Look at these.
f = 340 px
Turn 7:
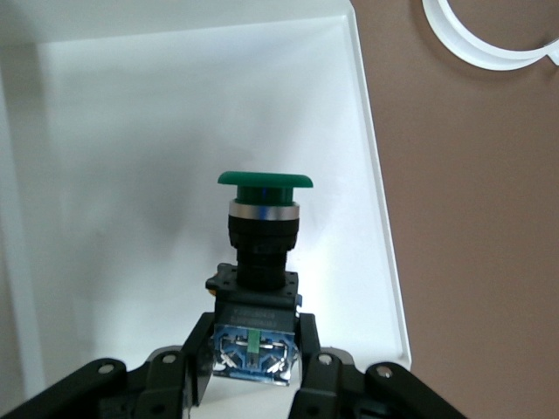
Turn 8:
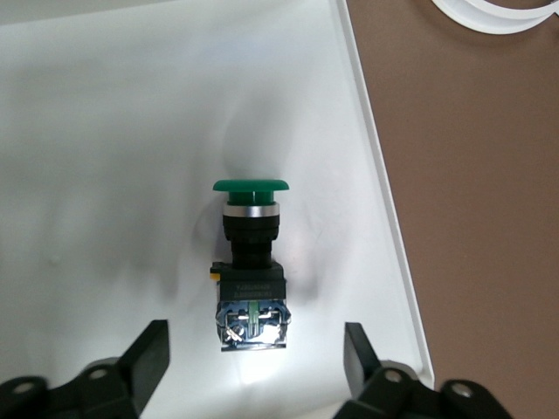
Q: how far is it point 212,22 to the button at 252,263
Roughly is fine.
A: About 15cm.
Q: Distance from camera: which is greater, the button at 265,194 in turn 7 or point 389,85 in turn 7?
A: Point 389,85 in turn 7 is further away.
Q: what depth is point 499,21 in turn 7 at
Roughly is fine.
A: 32cm, roughly.
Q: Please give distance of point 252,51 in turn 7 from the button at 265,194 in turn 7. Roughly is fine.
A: Around 17cm.
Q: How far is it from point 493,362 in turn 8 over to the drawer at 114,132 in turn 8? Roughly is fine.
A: About 34cm, straight-line.
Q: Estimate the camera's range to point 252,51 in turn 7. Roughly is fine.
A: Roughly 25cm from the viewpoint.
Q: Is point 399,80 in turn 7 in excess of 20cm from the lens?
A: Yes.
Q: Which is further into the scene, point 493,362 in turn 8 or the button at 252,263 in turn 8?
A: Point 493,362 in turn 8 is further away.
